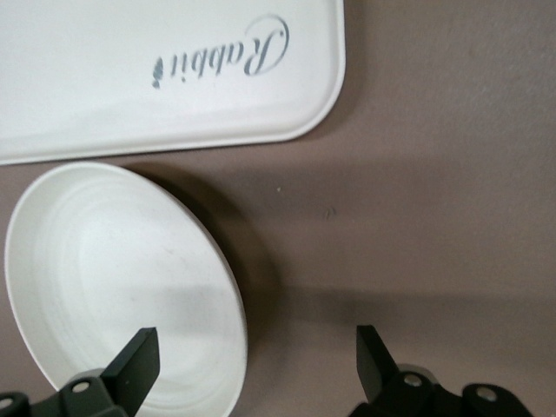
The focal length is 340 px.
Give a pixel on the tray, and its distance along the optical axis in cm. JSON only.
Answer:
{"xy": [156, 78], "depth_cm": 19.5}

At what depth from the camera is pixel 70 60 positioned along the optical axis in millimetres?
214

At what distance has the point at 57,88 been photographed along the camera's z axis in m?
0.222

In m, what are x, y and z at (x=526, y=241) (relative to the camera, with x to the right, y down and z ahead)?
(0.110, 0.014, 0.149)

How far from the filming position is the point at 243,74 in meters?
0.176

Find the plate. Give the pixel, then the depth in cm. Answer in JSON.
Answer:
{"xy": [114, 287], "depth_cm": 24.0}

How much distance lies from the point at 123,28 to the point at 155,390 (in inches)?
9.62

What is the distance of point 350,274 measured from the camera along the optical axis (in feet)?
0.593

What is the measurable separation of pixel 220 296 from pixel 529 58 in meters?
0.192

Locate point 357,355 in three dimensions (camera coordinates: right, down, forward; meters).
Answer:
(0.033, 0.063, 0.145)

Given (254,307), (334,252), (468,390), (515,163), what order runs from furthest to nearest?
(254,307), (334,252), (515,163), (468,390)

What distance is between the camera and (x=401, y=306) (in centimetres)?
17.4

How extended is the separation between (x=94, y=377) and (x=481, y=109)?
18.3 centimetres

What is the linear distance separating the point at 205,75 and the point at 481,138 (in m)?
0.142

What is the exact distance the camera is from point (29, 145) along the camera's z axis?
241mm

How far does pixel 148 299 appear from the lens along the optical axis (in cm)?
23.1

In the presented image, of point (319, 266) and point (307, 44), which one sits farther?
point (319, 266)

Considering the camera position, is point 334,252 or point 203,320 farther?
point 203,320

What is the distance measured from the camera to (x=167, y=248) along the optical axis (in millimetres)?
215
